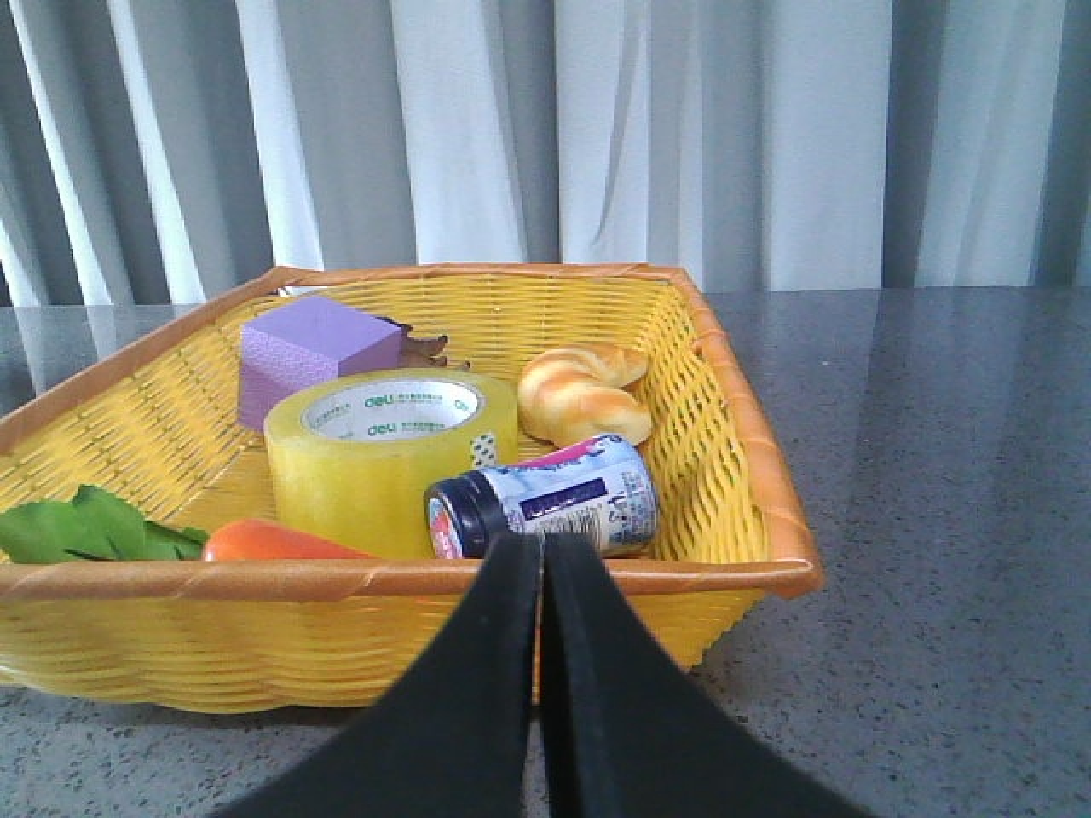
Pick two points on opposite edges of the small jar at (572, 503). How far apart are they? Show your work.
Actual span ~ 9.0 cm
Edge pixels: (432, 539), (652, 484)
Span in pixels = sqrt((652 - 432)**2 + (539 - 484)**2) = 227 px
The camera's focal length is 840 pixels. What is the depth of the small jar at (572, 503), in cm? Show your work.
Depth = focal length * actual span / span in pixels = 840 * 9.0 / 227 = 33.3 cm
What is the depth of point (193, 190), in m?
0.752
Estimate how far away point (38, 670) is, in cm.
25.4
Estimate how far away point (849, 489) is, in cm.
40.6
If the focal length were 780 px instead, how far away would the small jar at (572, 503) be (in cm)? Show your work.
Depth = focal length * actual span / span in pixels = 780 * 9.0 / 227 = 30.9 cm
